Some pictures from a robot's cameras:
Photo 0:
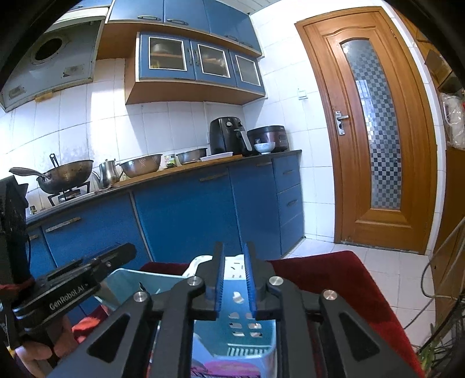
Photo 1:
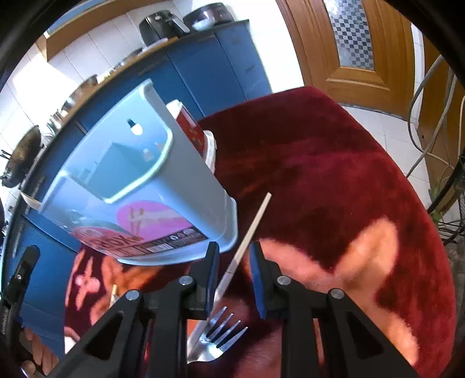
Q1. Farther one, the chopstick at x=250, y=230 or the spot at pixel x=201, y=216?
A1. The chopstick at x=250, y=230, I'd say.

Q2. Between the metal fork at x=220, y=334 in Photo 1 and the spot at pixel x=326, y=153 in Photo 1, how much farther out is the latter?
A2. Something like 2.6 inches.

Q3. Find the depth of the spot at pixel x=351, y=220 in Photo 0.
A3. It's roughly 46.7 inches from the lens.

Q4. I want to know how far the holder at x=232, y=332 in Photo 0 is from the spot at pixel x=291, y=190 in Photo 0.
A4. Just about 49.3 inches.

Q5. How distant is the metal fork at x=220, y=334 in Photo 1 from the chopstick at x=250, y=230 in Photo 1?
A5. Roughly 3.8 inches in a straight line.

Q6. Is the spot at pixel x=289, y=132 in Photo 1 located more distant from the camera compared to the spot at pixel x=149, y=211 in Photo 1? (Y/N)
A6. Y.

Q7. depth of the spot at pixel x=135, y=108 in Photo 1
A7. Somewhere near 4.0 inches.

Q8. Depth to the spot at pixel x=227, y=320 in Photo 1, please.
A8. Estimated at 4.6 inches.

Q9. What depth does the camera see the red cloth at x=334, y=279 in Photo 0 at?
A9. The red cloth at x=334, y=279 in Photo 0 sits about 10.9 inches away.

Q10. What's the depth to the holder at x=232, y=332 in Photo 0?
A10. About 6.6 inches from the camera.

